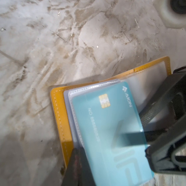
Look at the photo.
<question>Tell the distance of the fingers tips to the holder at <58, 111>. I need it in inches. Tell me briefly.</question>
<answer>About 1.5 inches straight-line.</answer>
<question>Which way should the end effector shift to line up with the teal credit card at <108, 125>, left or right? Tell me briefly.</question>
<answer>My answer: right.</answer>
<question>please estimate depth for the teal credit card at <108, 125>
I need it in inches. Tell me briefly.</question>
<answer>I'd estimate 3.7 inches.</answer>
